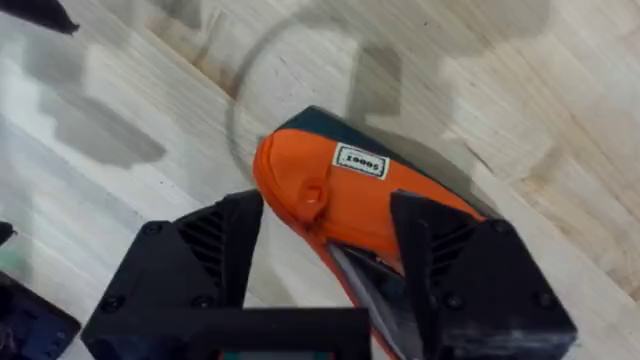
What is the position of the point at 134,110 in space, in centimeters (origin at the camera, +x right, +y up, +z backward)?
(-14.9, 5.1, -28.7)

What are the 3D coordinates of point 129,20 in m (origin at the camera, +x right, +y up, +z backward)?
(-0.141, 0.112, -0.264)

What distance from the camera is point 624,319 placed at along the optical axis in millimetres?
320

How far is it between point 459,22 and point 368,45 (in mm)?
63

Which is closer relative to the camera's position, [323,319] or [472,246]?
[323,319]

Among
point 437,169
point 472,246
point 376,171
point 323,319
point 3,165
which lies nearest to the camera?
point 323,319

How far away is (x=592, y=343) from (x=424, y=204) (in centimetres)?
29.3

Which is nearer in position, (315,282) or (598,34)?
(598,34)

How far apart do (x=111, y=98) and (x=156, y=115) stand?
0.037 m

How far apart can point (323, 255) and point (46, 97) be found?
0.840 feet

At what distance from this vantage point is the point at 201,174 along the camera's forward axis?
302 millimetres

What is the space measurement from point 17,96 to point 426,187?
32.4cm

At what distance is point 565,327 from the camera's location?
10.0 centimetres

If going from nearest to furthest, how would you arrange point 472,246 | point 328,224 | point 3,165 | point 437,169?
point 472,246
point 328,224
point 437,169
point 3,165

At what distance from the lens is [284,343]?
94 millimetres

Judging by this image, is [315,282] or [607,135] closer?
[607,135]

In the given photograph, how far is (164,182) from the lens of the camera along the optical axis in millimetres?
307

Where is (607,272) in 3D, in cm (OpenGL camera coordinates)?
(23.7, -8.2, -30.6)

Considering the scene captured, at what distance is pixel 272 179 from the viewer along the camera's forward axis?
22.2 centimetres

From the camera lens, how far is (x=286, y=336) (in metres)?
0.095

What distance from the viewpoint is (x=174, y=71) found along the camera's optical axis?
274 millimetres

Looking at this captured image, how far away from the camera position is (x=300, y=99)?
275 millimetres

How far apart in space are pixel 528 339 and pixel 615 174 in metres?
0.246
